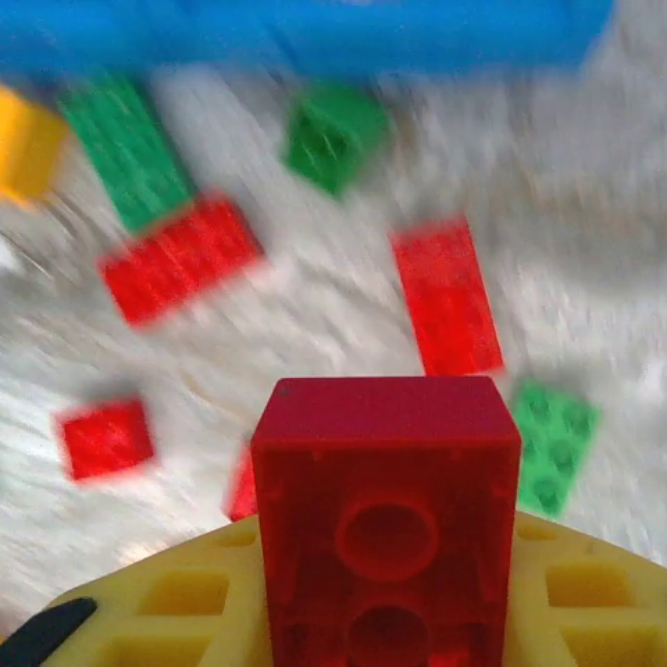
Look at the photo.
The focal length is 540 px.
- What is the Euclidean distance between the green brick at [114, 118] and the red lego at [385, 475]? Measure in cm. No need to be exact. Spell it out.
- Twenty-two centimetres
- How far does the camera sit from the red lego at [385, 475]? Measure in cm. No need to be exact. Spell it out.
- Six centimetres
- Check whether the green brick at [114, 118] measures more than 1 centimetre from side to side. Answer yes or no.
- Yes
- Report the depth value at the green brick at [114, 118]. Measure in cm. No need to be exact. Spell it out.
- Twenty-two centimetres
- In the real world, how long is the green brick at [114, 118]? Measure in cm. No need to be exact. Spell it out.
- Six centimetres
